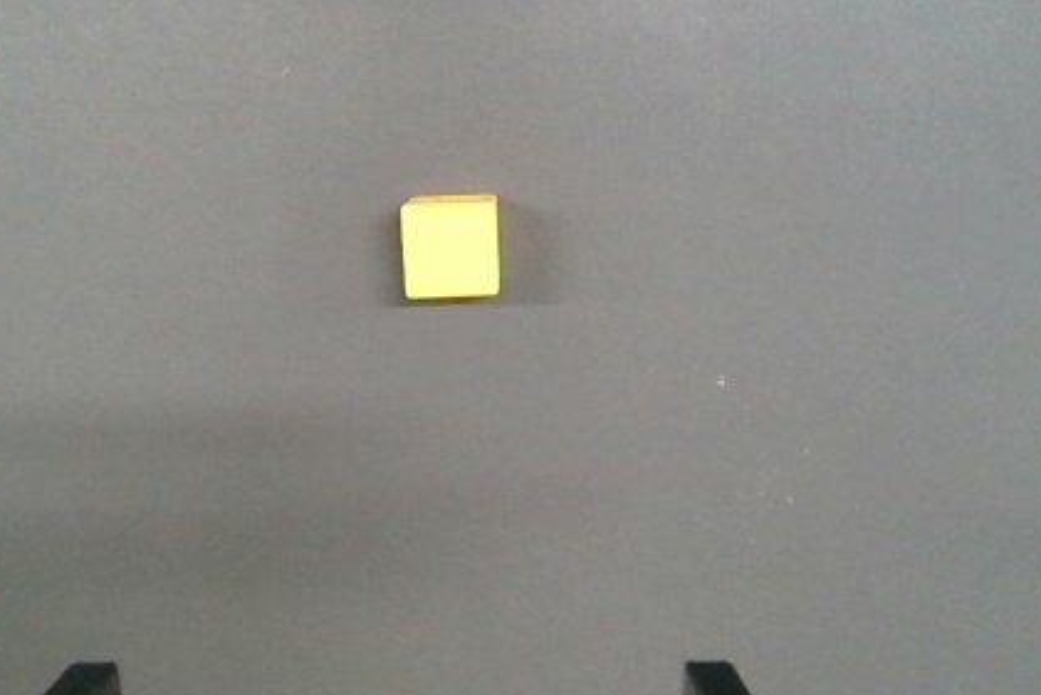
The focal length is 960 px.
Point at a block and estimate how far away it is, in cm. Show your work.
Pixel: (451, 248)
Edge pixels: (448, 197), (453, 301)
Span in pixels = √((453 - 448)² + (301 - 197)²) = 104 px
True span ≈ 5.5 cm
Depth = focal length · true span / span in pixels = 960 · 5.5 / 104 = 50.8 cm
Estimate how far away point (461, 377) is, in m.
0.576
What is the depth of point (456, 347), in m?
0.572
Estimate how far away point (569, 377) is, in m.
0.572
